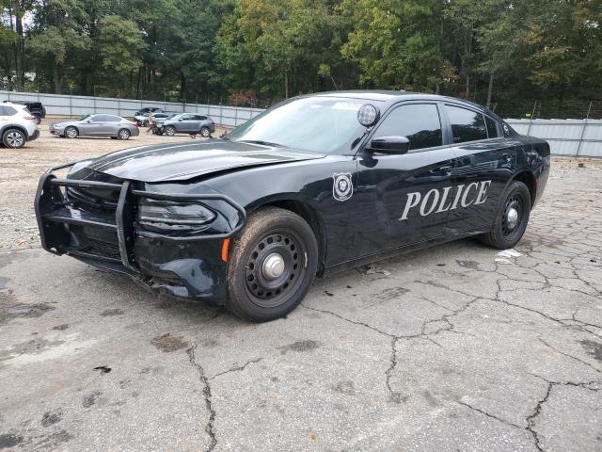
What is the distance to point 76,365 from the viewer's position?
272 centimetres

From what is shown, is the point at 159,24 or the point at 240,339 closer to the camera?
the point at 240,339

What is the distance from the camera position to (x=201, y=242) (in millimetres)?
2932

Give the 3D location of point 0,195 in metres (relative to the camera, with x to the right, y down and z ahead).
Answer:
(-4.76, -0.48, 7.80)

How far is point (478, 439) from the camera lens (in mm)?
2262

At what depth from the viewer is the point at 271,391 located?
2562 mm

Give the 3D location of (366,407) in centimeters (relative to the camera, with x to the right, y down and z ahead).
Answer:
(33, 91, 247)

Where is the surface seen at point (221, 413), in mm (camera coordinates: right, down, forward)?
(-379, 896, 2352)

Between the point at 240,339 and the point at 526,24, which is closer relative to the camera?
the point at 240,339

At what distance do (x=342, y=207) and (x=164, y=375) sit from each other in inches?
66.5

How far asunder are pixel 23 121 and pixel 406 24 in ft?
98.3

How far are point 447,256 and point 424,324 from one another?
1860mm

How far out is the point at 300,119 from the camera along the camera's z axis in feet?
13.9

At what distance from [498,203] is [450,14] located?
32186mm

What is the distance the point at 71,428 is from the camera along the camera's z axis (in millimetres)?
2197

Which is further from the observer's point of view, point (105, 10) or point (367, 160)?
point (105, 10)

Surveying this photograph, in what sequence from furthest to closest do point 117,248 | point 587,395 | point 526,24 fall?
point 526,24, point 117,248, point 587,395

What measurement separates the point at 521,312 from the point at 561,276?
4.01ft

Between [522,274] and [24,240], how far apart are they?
16.7ft

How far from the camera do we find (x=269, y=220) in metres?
3.17

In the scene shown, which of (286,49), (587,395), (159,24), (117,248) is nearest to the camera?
(587,395)

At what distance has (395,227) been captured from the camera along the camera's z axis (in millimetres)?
4055

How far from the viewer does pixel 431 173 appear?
425 cm
